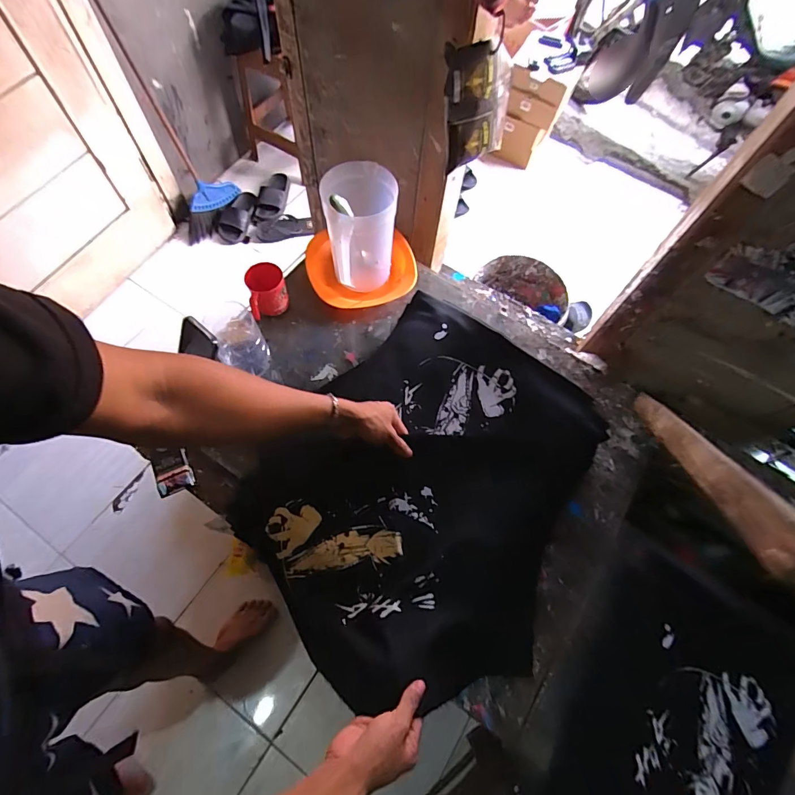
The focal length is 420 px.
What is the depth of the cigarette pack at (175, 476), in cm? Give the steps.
Edge pixels: (163, 448), (179, 492)
Physical size ≈ 7.8 cm
Size in pixels = √((179 − 163)² + (492 − 448)²) = 47 px
Depth = focal length × physical size / size in pixels = 420 × 7.8 / 47 = 69.7 cm
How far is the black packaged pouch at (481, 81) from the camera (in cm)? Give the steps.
Edge pixels: (477, 41), (477, 118)
Physical size ≈ 11.7 cm
Size in pixels = 118 − 41 = 77 px
Depth = focal length × physical size / size in pixels = 420 × 11.7 / 77 = 63.8 cm
